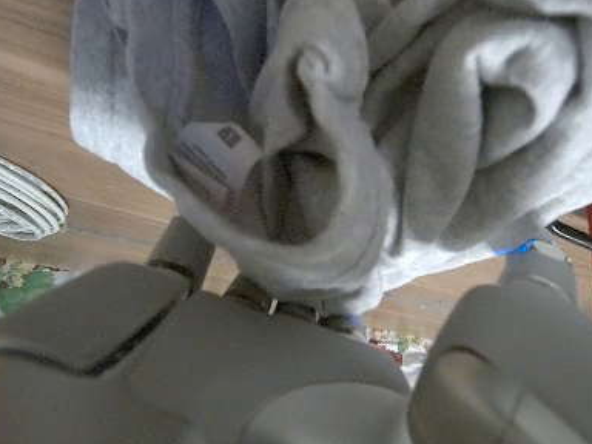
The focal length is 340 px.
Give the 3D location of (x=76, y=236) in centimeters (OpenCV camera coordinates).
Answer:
(-25.9, 1.7, 45.9)

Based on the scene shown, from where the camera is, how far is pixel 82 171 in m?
0.301

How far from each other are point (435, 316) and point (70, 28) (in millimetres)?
566

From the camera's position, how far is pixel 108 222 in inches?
15.76

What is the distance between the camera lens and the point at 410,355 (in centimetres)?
73.3

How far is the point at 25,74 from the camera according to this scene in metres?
0.211

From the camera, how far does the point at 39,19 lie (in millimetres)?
174

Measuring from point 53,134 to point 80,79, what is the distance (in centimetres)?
12.1

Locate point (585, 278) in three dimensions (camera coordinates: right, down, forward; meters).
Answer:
(0.308, 0.055, 0.321)

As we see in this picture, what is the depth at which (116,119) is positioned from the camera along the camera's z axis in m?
0.167

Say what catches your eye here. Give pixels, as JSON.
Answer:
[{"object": "shirt", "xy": [478, 82]}]

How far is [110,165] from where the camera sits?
0.283 meters

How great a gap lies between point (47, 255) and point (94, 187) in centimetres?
31.6

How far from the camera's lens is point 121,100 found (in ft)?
0.530
